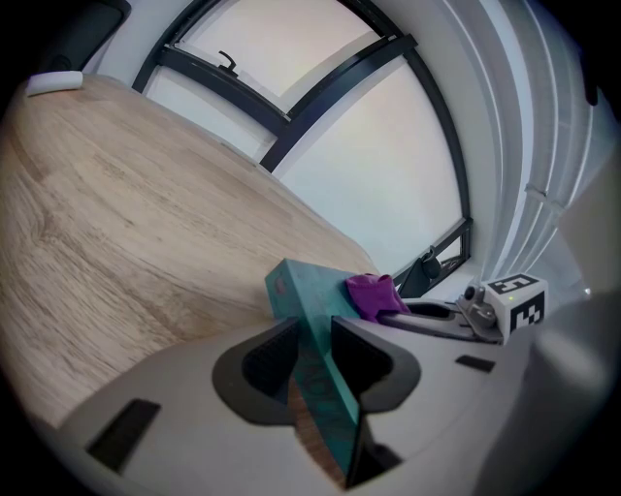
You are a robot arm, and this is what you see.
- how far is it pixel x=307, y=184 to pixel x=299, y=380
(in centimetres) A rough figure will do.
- 84 cm
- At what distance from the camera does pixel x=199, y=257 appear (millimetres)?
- 104 mm
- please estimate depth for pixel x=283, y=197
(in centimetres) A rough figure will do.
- 35 cm
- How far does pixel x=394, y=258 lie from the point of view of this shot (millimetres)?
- 1306 mm
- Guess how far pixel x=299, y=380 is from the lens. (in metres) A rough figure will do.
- 0.10 m
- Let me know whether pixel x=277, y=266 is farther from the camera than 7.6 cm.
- Yes
